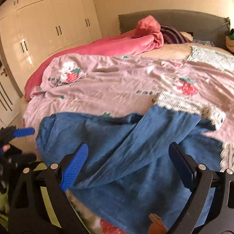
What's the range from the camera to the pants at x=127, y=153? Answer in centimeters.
18.5 cm.
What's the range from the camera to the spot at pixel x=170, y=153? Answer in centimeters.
10.0 cm.
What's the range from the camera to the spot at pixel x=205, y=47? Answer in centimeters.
81.8 cm.
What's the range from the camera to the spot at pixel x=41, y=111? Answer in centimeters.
41.1 cm.
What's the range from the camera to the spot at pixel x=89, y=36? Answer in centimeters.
213.1 cm.
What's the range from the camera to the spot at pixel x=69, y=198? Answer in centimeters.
18.0 cm.
